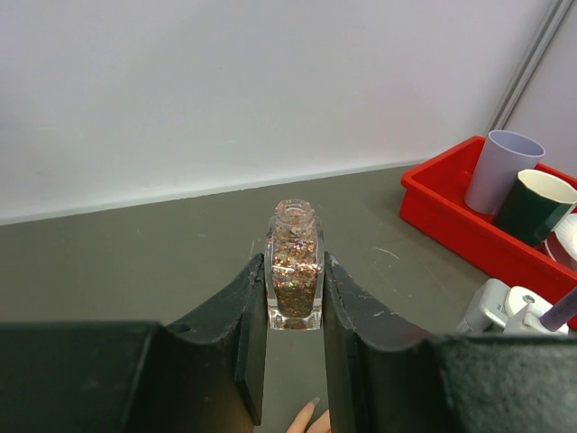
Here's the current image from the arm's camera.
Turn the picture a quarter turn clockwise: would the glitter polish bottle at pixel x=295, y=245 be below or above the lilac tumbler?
above
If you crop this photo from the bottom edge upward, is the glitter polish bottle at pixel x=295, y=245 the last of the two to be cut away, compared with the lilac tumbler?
no
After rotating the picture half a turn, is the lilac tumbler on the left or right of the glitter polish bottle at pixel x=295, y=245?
left
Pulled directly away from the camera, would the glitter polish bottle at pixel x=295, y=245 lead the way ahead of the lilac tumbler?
no
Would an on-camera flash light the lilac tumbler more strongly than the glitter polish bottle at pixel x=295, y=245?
no
